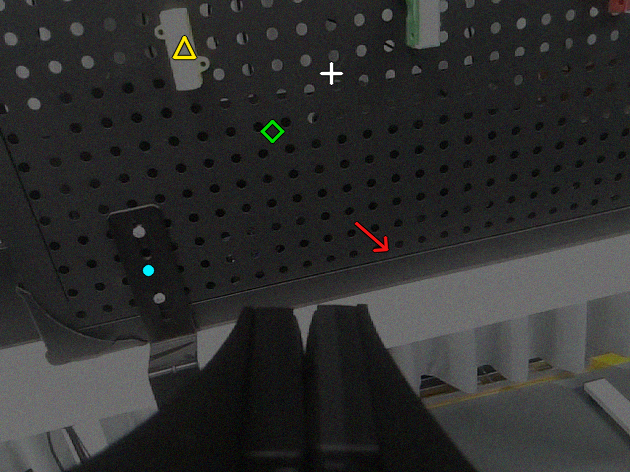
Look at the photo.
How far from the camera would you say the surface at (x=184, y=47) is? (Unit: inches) About 9.6 inches from the camera.
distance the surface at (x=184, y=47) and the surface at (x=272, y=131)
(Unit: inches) It comes to 2.6 inches.
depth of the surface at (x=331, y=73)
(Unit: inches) I'd say 10.9 inches.
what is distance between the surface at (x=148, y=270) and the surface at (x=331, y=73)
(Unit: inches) Around 6.3 inches.
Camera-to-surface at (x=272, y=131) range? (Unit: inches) Maybe 11.1 inches.
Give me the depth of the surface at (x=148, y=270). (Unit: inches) The camera is 11.6 inches from the surface at (x=148, y=270).
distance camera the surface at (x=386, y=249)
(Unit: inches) The camera is 12.9 inches from the surface at (x=386, y=249).
